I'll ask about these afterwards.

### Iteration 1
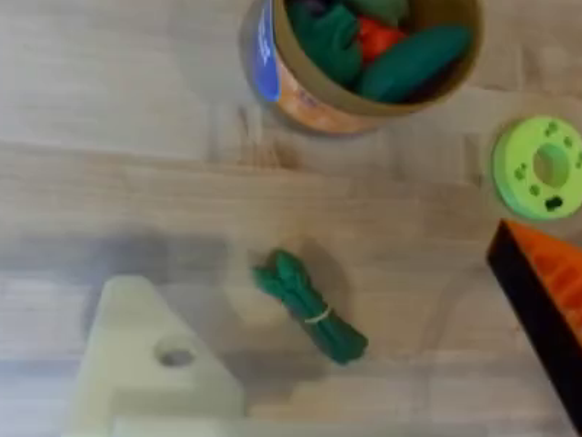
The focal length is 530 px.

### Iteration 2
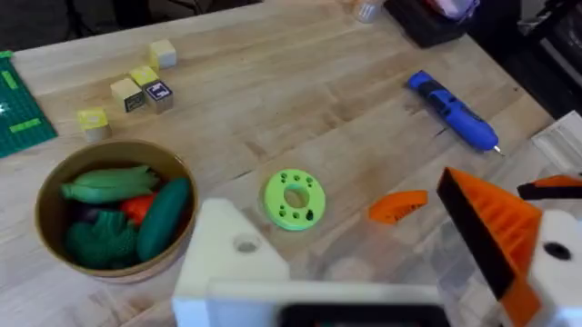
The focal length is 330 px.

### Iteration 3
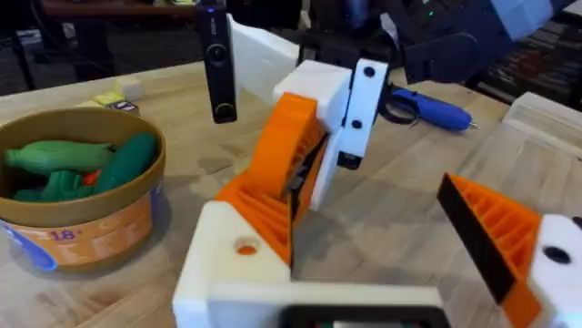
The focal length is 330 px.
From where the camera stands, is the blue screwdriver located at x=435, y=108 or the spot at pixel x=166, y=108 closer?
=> the spot at pixel x=166, y=108
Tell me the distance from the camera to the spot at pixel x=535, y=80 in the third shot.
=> 153.9 centimeters
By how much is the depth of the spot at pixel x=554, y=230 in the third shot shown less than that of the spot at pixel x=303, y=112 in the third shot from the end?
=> 23.3 centimeters
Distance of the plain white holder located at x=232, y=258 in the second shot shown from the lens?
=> 10.4 centimeters
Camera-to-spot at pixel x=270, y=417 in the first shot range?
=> 36.1 centimeters
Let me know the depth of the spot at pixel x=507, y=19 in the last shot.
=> 22.4 centimeters
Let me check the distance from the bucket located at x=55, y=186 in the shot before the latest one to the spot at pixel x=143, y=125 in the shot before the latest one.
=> 17.5 centimeters
